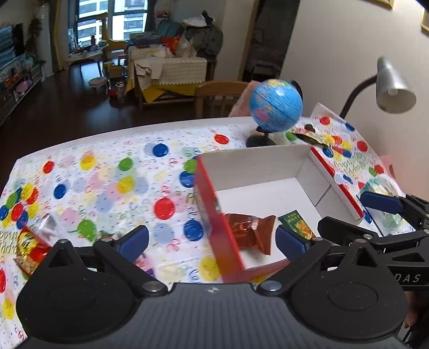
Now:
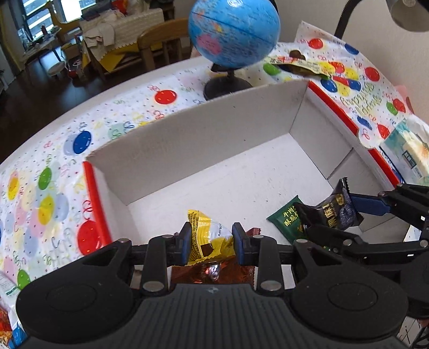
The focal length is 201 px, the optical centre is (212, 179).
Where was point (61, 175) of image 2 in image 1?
[142, 166]
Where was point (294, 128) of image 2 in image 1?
[299, 175]
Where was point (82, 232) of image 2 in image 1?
[159, 204]
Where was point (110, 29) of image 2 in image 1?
[159, 65]
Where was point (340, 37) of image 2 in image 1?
[344, 116]
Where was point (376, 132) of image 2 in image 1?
[356, 186]
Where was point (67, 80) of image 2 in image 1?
[103, 97]
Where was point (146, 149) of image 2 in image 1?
[226, 162]
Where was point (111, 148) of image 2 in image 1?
[212, 154]
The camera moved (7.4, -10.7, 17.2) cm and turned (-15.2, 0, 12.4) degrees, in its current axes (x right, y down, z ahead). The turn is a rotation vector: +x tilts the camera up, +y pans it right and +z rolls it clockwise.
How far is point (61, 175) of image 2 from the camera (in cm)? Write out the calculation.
Same point in image 1: (142, 166)
Lens distortion: too large to triangulate
Depth ≈ 27.3 cm
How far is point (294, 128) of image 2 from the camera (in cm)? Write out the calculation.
Same point in image 1: (299, 175)
Lens distortion: too large to triangulate
Depth ≈ 29.8 cm
